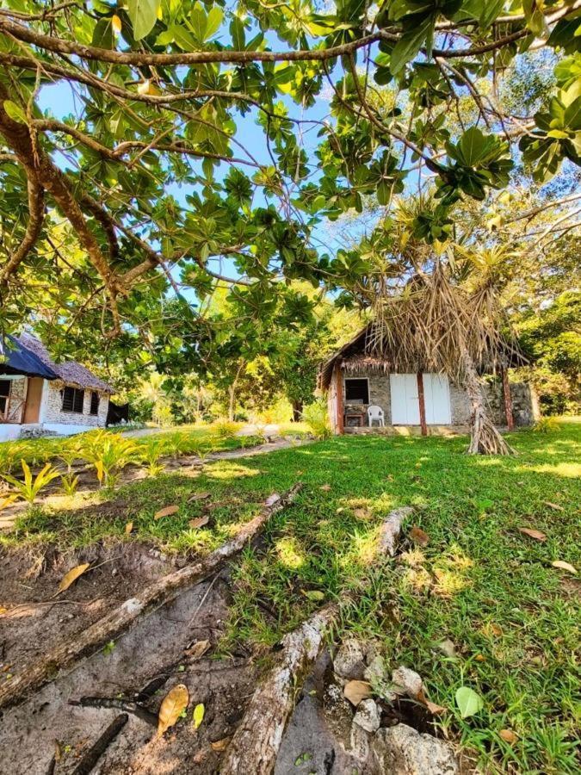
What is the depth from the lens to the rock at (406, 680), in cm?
121.9
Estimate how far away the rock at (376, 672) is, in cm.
128.0
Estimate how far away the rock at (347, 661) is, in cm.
135.1
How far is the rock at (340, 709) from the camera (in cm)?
120.2
